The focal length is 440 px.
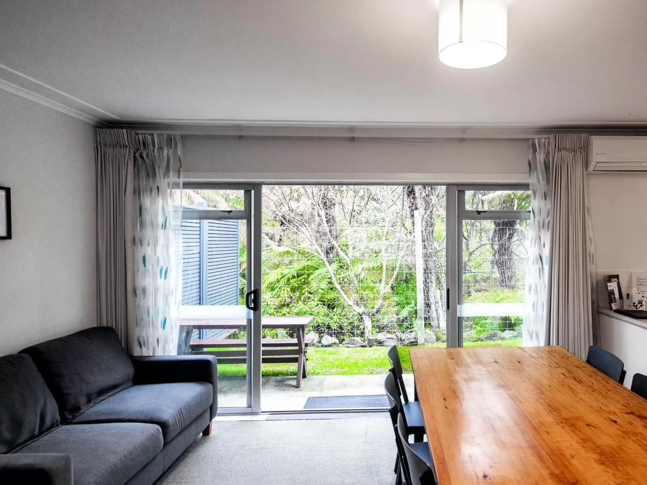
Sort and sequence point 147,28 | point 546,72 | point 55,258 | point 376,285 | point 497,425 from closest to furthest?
point 497,425, point 147,28, point 546,72, point 55,258, point 376,285

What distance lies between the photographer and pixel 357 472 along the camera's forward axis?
2.92 meters

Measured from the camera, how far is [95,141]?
147 inches

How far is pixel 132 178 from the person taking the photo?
377 centimetres

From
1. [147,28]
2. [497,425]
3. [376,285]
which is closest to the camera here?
[497,425]

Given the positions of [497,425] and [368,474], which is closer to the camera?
[497,425]

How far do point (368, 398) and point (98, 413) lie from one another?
8.78 feet

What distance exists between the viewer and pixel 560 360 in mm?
2684

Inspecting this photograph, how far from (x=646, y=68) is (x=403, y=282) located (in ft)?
12.8

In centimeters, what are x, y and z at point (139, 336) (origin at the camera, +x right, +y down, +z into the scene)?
(-153, 78, 377)

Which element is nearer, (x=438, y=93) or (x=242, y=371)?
(x=438, y=93)

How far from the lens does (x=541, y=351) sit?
294 centimetres

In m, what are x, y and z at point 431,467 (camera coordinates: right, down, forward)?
(0.47, 0.98, 1.92)

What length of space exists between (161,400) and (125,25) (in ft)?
7.29

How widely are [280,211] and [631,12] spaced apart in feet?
15.0

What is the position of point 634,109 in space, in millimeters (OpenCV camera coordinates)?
(2277, -973, 3178)

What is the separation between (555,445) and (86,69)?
293 centimetres

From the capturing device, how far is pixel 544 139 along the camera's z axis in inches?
147

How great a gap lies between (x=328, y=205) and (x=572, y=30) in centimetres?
413

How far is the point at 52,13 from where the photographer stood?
1.93 m

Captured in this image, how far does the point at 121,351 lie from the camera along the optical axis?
3.42 metres

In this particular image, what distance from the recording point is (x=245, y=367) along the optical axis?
4047 millimetres

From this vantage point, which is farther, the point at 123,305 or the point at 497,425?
the point at 123,305
